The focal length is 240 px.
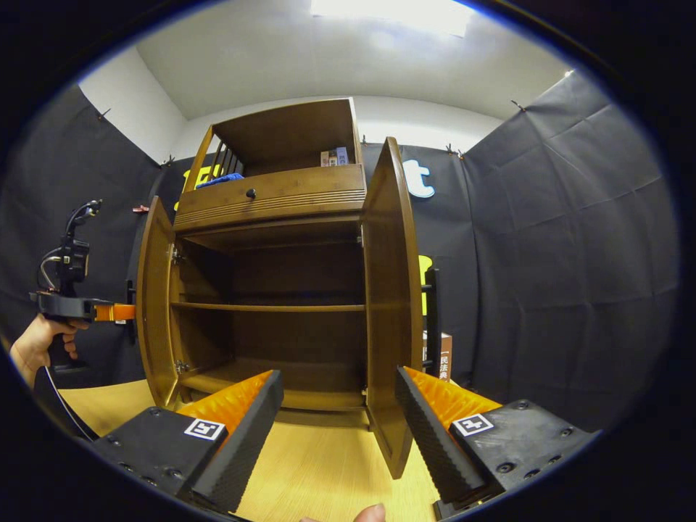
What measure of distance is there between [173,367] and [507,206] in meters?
1.490

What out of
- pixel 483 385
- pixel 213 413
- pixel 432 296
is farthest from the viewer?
pixel 483 385

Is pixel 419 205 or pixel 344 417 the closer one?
pixel 344 417

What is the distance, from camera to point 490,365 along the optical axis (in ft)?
2.945

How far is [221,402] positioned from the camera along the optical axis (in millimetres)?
84

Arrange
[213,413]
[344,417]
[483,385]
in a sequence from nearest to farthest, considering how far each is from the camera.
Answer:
[213,413] → [344,417] → [483,385]

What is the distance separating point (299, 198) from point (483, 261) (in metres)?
0.993

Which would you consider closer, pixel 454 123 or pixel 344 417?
pixel 344 417

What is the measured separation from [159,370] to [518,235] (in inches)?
54.87

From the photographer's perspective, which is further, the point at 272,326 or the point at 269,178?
the point at 272,326

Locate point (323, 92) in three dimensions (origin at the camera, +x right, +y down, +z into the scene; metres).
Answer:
(-0.191, -1.775, 1.603)

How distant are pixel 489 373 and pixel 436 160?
1.403 meters

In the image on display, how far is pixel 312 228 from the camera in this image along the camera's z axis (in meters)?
0.602

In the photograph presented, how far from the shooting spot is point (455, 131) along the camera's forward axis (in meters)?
1.566

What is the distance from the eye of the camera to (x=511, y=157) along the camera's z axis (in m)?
0.834

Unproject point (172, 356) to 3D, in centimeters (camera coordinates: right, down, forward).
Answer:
(-49.2, 30.5, 46.5)

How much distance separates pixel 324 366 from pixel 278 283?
1.387ft

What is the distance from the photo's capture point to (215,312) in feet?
2.482

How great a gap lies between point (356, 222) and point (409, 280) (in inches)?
14.45

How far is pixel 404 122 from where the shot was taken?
1.584 metres

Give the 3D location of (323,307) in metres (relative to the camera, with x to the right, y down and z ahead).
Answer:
(-0.051, 0.114, 0.486)

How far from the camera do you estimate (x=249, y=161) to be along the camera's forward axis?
39.74 inches

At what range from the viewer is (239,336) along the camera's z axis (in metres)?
0.870
